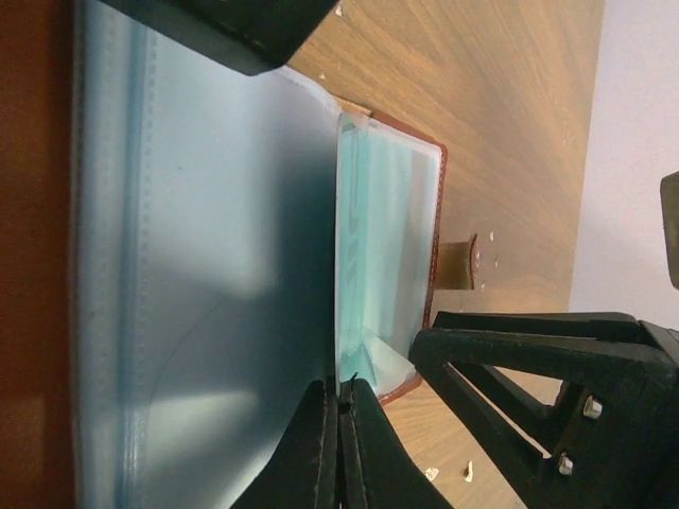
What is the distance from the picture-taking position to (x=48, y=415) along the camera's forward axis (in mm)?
71

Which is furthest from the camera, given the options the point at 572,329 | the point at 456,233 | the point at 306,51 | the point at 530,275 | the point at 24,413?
the point at 530,275

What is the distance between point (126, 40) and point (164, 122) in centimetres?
1.5

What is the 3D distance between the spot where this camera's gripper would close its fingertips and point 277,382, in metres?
0.025

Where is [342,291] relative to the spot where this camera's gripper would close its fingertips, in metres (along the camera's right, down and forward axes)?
(0.000, -0.025, 0.025)

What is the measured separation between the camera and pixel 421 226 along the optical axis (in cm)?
16.4

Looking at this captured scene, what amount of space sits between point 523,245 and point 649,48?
44.5 centimetres

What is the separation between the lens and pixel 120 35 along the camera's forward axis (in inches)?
2.94

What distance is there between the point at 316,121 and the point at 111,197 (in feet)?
0.200

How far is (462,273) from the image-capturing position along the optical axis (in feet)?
0.570

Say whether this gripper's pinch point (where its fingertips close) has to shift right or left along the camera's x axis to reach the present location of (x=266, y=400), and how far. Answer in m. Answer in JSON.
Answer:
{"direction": "left", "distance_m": 0.020}

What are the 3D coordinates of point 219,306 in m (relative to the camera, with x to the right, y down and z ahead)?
(-0.028, 0.011, 0.097)

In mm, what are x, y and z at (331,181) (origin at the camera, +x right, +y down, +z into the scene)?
(-2, -23, 124)

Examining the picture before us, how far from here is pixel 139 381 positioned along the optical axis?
0.083m

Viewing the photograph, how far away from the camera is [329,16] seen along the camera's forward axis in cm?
11.9

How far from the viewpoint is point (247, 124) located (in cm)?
9.9

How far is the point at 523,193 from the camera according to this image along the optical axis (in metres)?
0.301

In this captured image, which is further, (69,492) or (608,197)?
(608,197)

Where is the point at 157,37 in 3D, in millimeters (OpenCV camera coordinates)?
(-35, -43, 80)

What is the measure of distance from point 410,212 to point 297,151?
59 mm

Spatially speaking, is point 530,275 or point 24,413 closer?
point 24,413

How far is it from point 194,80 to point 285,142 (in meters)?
0.028

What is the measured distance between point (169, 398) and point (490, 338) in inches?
4.16

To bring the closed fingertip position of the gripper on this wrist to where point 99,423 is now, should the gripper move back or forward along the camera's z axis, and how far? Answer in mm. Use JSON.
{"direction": "back", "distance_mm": 17}

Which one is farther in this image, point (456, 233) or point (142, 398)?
point (456, 233)

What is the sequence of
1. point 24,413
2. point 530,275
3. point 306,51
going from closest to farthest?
point 24,413 → point 306,51 → point 530,275

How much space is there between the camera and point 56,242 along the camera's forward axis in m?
0.070
